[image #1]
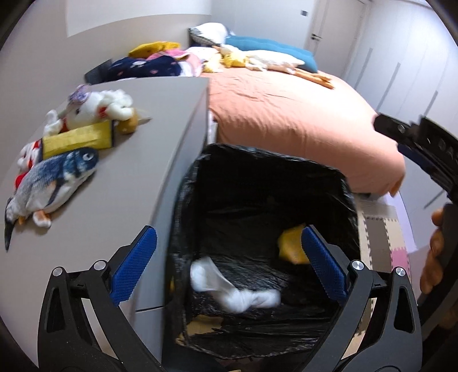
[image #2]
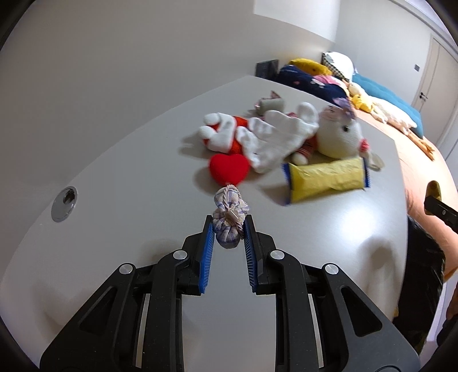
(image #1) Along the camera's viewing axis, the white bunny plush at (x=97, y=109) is 20.8 centimeters out.
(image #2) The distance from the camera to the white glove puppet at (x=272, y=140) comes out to 22.1 centimeters.
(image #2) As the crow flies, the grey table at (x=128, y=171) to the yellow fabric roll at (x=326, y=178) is 26.4 centimeters.
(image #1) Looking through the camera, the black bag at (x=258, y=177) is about 37.8 centimeters away.
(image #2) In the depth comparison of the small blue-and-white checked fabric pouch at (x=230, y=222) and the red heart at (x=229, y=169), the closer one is the small blue-and-white checked fabric pouch.
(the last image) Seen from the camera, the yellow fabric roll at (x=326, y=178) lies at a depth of 19.0 centimeters.
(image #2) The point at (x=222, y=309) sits 12.5 centimeters from the camera.
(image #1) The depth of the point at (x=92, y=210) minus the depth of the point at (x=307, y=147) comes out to -68.5 centimeters.
